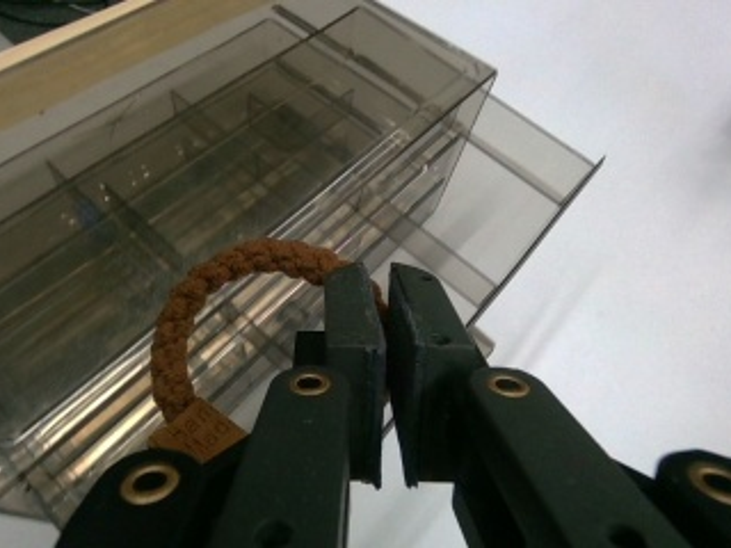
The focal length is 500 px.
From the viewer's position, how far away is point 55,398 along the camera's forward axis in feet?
0.413

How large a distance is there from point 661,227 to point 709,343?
3.25 inches

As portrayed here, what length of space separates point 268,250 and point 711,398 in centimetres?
28.4

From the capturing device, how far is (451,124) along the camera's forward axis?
0.717ft

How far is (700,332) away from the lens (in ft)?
0.992

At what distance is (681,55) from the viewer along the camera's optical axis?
44.3 centimetres

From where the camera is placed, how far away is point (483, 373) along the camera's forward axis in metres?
0.075

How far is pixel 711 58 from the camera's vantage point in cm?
44.7

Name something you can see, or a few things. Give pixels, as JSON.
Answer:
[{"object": "smoked clear compartment box", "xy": [133, 261]}]

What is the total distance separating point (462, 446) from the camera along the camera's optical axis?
0.074 m

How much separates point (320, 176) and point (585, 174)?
112 millimetres

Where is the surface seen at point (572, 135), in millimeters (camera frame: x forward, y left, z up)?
(373, -151, 101)

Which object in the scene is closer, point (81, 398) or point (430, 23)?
point (81, 398)

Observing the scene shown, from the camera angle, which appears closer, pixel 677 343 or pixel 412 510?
pixel 412 510

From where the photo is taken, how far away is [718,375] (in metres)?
0.289

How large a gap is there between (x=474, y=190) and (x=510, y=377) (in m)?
0.272

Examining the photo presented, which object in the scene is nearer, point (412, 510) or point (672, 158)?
point (412, 510)

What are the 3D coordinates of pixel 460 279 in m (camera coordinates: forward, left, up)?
(0.188, -0.035, -0.002)
